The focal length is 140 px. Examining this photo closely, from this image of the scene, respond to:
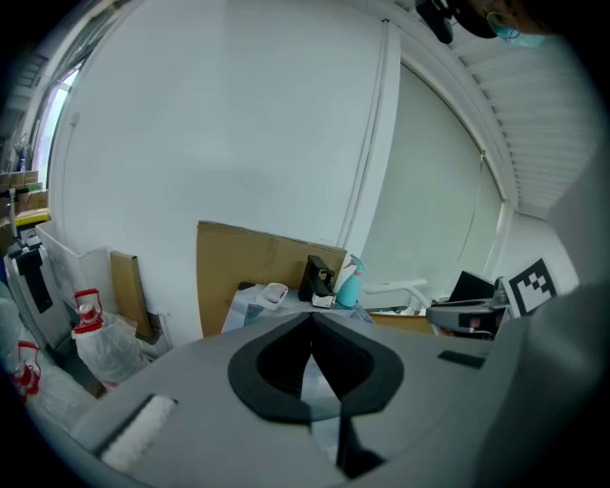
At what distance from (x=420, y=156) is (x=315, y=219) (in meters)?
0.983

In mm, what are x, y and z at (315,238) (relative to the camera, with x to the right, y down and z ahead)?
(39, -16, 594)

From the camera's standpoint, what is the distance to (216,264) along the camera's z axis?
1.689 ft

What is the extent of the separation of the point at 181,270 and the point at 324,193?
27.15 inches

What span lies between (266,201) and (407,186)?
92.8 cm

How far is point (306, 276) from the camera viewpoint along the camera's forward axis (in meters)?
0.500

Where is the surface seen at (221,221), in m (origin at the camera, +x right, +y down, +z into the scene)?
(-0.318, -0.079, 0.491)

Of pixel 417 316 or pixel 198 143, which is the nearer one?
pixel 198 143

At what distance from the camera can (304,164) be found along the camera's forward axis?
0.505 m

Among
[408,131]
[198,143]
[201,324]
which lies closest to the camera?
[198,143]

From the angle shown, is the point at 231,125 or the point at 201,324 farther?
the point at 201,324

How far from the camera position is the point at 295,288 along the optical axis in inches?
23.58

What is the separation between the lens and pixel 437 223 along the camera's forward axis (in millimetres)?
996

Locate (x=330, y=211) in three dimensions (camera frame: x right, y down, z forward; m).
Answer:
(0.097, -0.129, 0.577)

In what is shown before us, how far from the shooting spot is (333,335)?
0.079 meters

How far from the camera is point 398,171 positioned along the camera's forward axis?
786 millimetres

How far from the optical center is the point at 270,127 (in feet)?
1.440

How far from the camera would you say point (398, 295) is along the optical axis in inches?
43.97

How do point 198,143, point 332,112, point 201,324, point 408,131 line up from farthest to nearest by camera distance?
point 408,131 → point 201,324 → point 332,112 → point 198,143

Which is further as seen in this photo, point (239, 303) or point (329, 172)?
point (329, 172)

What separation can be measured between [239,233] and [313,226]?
286 millimetres

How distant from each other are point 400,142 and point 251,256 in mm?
1117

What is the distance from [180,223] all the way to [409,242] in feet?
4.535
